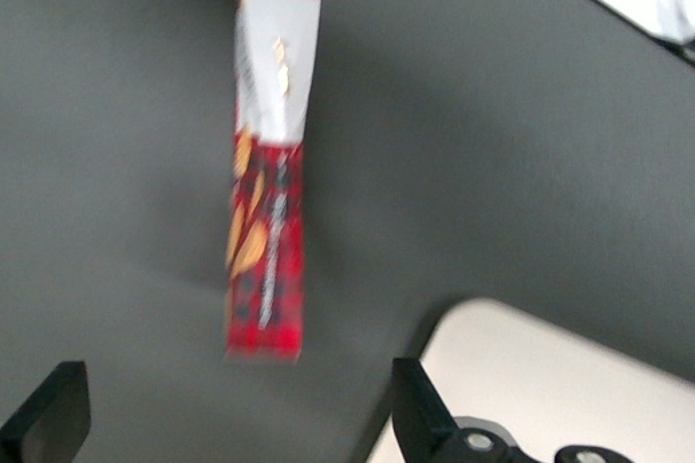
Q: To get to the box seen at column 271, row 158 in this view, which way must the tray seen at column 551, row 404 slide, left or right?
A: left
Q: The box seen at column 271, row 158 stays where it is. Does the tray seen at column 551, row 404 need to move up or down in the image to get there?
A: up
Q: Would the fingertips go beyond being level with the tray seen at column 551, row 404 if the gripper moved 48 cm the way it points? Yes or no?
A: yes
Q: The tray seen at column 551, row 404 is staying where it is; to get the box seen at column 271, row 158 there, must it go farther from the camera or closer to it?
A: farther
